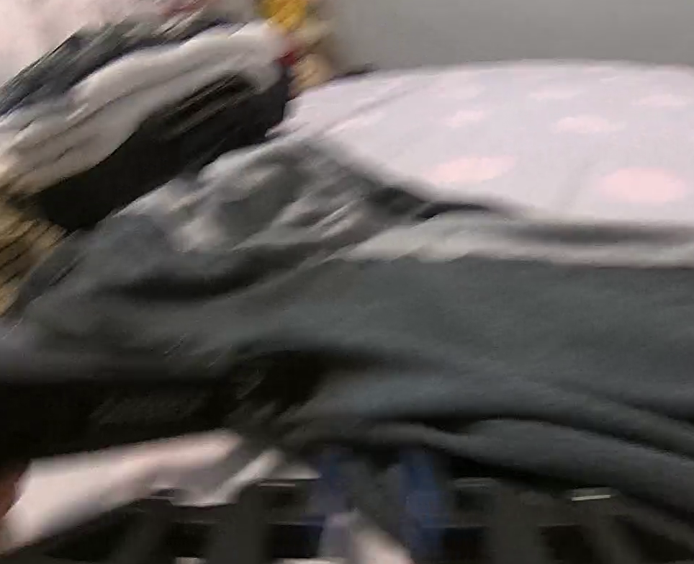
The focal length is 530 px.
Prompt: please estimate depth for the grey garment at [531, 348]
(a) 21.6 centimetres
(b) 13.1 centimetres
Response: a

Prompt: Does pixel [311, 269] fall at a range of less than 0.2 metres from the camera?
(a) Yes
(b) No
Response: b

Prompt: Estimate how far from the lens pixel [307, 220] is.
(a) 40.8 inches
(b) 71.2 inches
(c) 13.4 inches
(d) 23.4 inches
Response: c

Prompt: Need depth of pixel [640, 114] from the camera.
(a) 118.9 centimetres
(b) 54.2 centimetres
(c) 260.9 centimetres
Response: b

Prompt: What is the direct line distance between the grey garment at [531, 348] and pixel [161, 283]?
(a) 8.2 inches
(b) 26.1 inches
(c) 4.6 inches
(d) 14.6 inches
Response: a

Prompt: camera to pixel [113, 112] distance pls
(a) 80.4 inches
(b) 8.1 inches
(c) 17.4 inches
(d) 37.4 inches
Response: c

